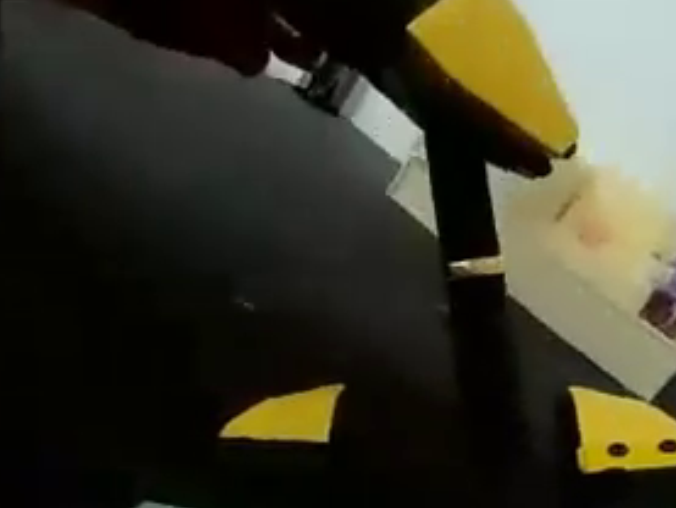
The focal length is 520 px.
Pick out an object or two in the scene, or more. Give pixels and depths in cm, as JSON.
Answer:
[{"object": "organiser", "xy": [606, 267], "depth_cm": 44.8}, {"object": "bottle", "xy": [669, 301], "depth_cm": 37.0}]

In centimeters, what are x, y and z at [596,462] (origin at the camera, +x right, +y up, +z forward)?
(4.2, -3.8, 7.7)

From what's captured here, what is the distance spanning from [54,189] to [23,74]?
13.0 cm

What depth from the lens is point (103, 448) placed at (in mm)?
120

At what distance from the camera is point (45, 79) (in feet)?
0.945

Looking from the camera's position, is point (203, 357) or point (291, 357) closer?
point (203, 357)

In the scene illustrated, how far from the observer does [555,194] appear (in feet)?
1.638

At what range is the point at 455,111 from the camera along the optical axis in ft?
0.360

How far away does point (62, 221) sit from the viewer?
0.191 meters

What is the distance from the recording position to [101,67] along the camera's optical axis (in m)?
0.380

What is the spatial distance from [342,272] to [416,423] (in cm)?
12.5

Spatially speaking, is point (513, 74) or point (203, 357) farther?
point (203, 357)

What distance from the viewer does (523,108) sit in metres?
0.105

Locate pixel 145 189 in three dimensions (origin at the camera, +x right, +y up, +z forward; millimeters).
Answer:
(-104, 30, 261)

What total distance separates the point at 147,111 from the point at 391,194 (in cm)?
28.5

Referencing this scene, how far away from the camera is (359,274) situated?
0.325 meters

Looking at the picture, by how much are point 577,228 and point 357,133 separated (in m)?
0.440
